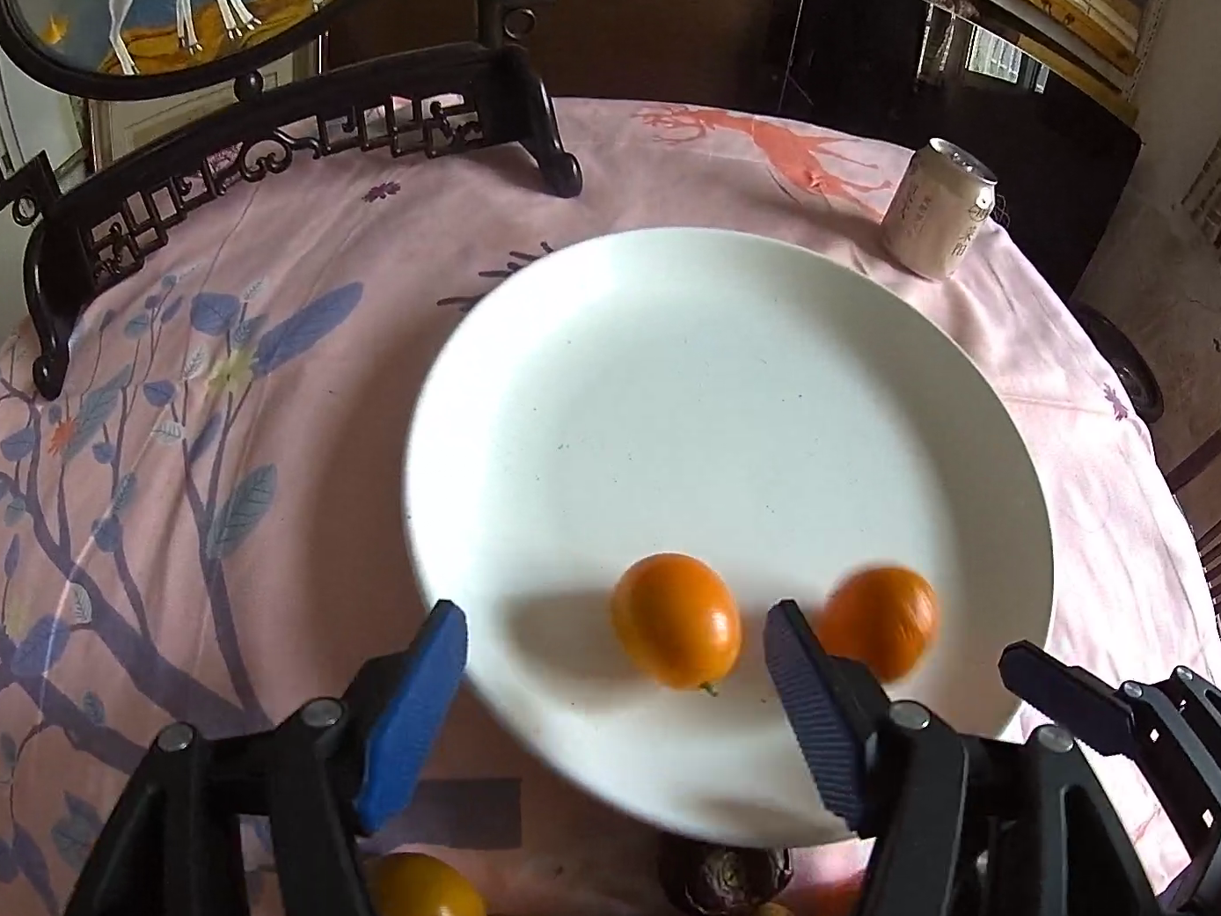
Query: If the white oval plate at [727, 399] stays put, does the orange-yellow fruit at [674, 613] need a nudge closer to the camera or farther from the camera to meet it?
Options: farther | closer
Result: farther
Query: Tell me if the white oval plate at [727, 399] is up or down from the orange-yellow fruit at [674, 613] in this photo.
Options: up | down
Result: up
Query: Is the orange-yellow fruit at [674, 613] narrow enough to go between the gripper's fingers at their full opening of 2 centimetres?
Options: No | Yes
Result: No
